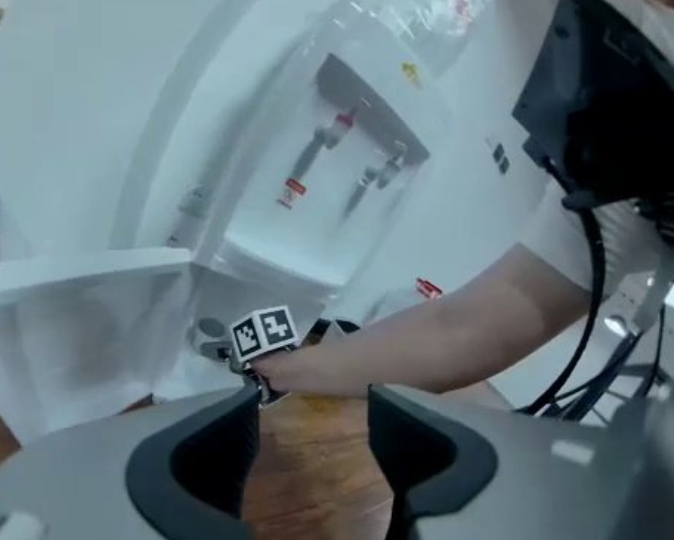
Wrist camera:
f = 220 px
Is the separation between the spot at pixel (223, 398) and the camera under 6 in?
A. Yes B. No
A. Yes
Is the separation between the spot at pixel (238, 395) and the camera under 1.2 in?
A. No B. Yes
A. No
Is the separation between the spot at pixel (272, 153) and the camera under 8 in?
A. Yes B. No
B. No
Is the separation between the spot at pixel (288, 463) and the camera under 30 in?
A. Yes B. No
A. Yes
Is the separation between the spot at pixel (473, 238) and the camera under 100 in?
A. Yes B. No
A. Yes
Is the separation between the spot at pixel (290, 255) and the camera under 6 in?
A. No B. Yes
A. No
